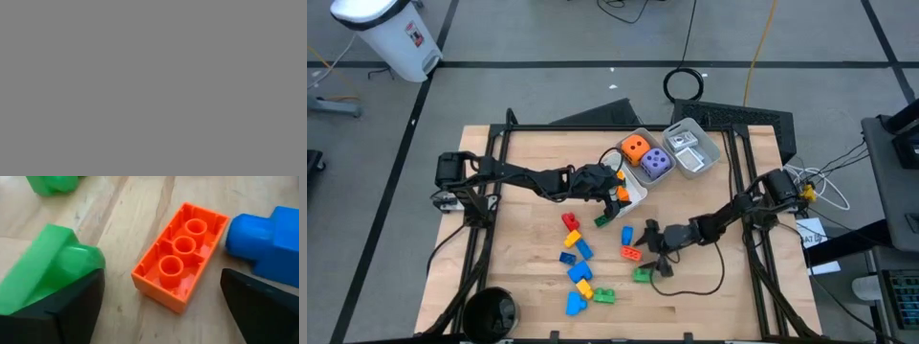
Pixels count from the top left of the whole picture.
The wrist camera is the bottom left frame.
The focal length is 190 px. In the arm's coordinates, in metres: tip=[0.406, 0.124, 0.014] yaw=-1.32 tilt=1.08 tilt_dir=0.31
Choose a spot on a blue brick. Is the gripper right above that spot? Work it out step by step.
Blue brick: pixel (289, 252)
Going straight down, the gripper lands at: (163, 276)
Gap right in the picture ≈ 0.064 m
Gap up in the picture ≈ 0.001 m
Picture right, in the arm's axes = (cos(yaw), sin(yaw)) = (cos(-1.32), sin(-1.32)) = (0.248, -0.969)
Picture up, in the arm's axes = (-sin(yaw), cos(yaw)) = (0.969, 0.248)
Move = gap right * picture right + gap up * picture up = 0.064 * (0.248, -0.969) + 0.001 * (0.969, 0.248) = (0.017, -0.062) m
New position = tip + move = (0.406, 0.124) + (0.017, -0.062) = (0.423, 0.062) m
Length of the move = sqrt(0.017^2 + (-0.062)^2) = 0.064 m
Lined up (within 0.02 m)? 0.064 >= 0.02, so no
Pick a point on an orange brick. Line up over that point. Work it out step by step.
Orange brick: pixel (182, 255)
Going straight down, the gripper lands at: (163, 276)
Gap right in the picture ≈ 0.010 m
Gap up in the picture ≈ 0.005 m
Picture right, in the arm's axes = (cos(yaw), sin(yaw)) = (cos(-1.32), sin(-1.32)) = (0.248, -0.969)
Picture up, in the arm's axes = (-sin(yaw), cos(yaw)) = (0.969, 0.248)
Move = gap right * picture right + gap up * picture up = 0.010 * (0.248, -0.969) + 0.005 * (0.969, 0.248) = (0.007, -0.008) m
New position = tip + move = (0.406, 0.124) + (0.007, -0.008) = (0.413, 0.116) m
Length of the move = sqrt(0.007^2 + (-0.008)^2) = 0.011 m
Lined up already (within 0.02 m)? 0.011 < 0.02, so yes
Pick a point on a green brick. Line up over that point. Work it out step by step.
Green brick: pixel (39, 272)
Going straight down, the gripper lands at: (163, 276)
Gap right in the picture ≈ -0.063 m
Gap up in the picture ≈ -0.005 m (as if seen from straight overhead; perspective puts the point's pixel above the landing spot)
Picture right, in the arm's axes = (cos(yaw), sin(yaw)) = (cos(-1.32), sin(-1.32)) = (0.248, -0.969)
Picture up, in the arm's axes = (-sin(yaw), cos(yaw)) = (0.969, 0.248)
Move = gap right * picture right + gap up * picture up = -0.063 * (0.248, -0.969) + (-0.005) * (0.969, 0.248) = (-0.020, 0.060) m
New position = tip + move = (0.406, 0.124) + (-0.020, 0.060) = (0.386, 0.184) m
Length of the move = sqrt((-0.020)^2 + 0.060^2) = 0.063 m
Lined up already (within 0.02 m)? 0.063 >= 0.02, so no
